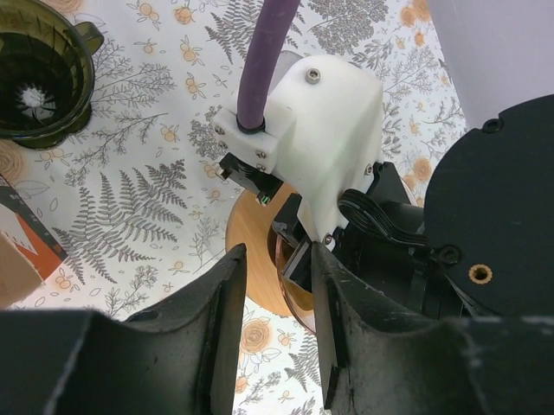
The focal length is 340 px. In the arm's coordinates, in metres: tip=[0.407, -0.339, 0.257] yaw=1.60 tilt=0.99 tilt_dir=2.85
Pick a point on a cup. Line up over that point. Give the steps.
Cup: at (47, 67)
Spot straight below the gripper: (182, 237)
Offset right in the picture ≈ -0.122 m
Offset up in the picture ≈ 0.150 m
Picture right, in the arm's axes = (cos(yaw), sin(yaw)) = (cos(1.60), sin(1.60)) = (-0.029, 1.000)
Picture up, in the arm's axes = (-sin(yaw), cos(yaw)) = (-1.000, -0.029)
Move = offset right × picture right + offset up × picture up = -0.122 × (-0.029, 1.000) + 0.150 × (-1.000, -0.029) = (-0.146, -0.126) m
Target = tip + move = (0.407, -0.339) + (-0.146, -0.126) = (0.261, -0.465) m
Length of the move = √((-0.146)² + (-0.126)²) = 0.193 m
Already lined up (within 0.02 m)? 0.193 ≥ 0.02, so no
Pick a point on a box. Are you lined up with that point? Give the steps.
Box: at (29, 237)
Spot straight below the gripper: (182, 237)
Offset right in the picture ≈ -0.125 m
Offset up in the picture ≈ 0.005 m
Picture right, in the arm's axes = (cos(yaw), sin(yaw)) = (cos(1.60), sin(1.60)) = (-0.029, 1.000)
Picture up, in the arm's axes = (-sin(yaw), cos(yaw)) = (-1.000, -0.029)
Move = offset right × picture right + offset up × picture up = -0.125 × (-0.029, 1.000) + 0.005 × (-1.000, -0.029) = (-0.001, -0.125) m
Target = tip + move = (0.407, -0.339) + (-0.001, -0.125) = (0.406, -0.464) m
Length of the move = √((-0.001)² + (-0.125)²) = 0.125 m
Lined up (within 0.02 m)? 0.125 ≥ 0.02, so no
